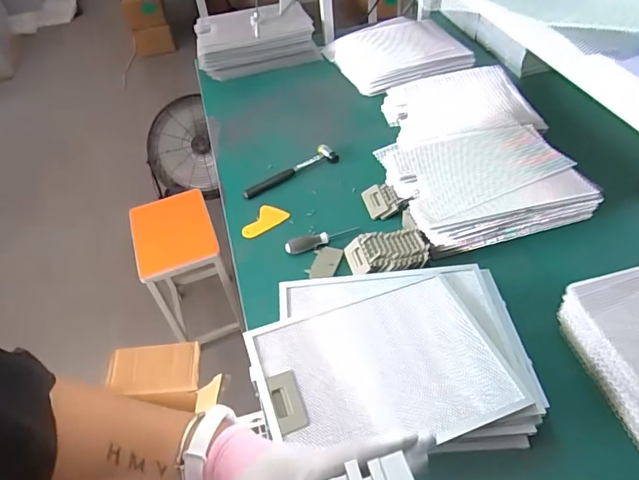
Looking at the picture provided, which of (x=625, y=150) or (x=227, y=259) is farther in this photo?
(x=227, y=259)

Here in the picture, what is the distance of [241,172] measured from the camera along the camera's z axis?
142.1 cm

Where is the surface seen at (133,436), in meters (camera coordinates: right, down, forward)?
(-0.156, 0.164, 0.402)

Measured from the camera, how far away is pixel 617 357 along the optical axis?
0.661 metres

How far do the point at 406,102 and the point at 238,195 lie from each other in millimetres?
535

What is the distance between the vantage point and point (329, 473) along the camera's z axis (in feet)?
1.162

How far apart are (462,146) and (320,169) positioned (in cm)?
32.3

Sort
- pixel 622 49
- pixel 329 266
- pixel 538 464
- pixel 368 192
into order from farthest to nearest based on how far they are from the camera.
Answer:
pixel 368 192, pixel 329 266, pixel 538 464, pixel 622 49

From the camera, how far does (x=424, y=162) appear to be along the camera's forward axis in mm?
1012

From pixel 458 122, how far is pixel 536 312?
1.579 ft

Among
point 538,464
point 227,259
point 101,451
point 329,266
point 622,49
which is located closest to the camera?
point 101,451

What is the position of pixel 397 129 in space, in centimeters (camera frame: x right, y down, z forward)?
(19.3, -27.3, 119.1)

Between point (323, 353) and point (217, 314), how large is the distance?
1.238 meters

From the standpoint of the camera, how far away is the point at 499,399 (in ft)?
2.073

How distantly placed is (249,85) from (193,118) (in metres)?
0.625

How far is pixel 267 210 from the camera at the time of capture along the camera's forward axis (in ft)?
3.462

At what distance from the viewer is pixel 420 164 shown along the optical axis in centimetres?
101.3

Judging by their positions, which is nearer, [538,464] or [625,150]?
[538,464]

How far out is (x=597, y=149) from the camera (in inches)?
41.48

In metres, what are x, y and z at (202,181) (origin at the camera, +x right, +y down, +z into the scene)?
(-0.517, -0.259, 2.130)

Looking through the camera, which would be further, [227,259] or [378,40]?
[227,259]

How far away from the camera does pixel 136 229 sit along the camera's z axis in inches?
62.15

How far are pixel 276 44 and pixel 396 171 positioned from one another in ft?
2.167
